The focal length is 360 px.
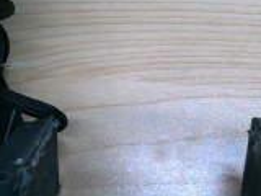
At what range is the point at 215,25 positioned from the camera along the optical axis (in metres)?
0.145

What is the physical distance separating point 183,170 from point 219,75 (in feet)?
0.132

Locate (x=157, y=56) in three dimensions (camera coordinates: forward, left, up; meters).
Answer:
(0.135, -0.010, 0.015)

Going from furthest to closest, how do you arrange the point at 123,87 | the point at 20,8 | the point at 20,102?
1. the point at 20,8
2. the point at 123,87
3. the point at 20,102

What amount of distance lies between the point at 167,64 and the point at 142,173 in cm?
4.5

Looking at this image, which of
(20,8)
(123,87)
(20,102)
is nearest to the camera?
(20,102)

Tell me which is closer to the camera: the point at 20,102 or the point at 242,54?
the point at 20,102

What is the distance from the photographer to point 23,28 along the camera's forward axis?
0.473 feet

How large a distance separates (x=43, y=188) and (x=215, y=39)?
9.2 cm

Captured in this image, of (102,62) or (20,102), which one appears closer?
(20,102)

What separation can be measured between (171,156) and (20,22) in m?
0.083

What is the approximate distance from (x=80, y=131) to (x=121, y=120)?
0.047 ft

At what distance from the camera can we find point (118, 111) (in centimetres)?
12.2

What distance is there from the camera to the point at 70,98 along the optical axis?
4.91 inches

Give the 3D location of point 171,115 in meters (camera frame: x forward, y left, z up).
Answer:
(0.121, -0.014, -0.006)

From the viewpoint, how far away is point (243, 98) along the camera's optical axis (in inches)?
4.91

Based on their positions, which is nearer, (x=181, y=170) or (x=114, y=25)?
(x=181, y=170)

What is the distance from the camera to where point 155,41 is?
140 mm

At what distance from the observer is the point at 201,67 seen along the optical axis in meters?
0.132

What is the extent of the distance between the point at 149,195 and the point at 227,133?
0.034 m

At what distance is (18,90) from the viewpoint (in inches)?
4.99

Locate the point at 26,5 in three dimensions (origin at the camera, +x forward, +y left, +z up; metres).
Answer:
(0.152, 0.043, 0.038)

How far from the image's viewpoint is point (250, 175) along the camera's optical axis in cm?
9.4
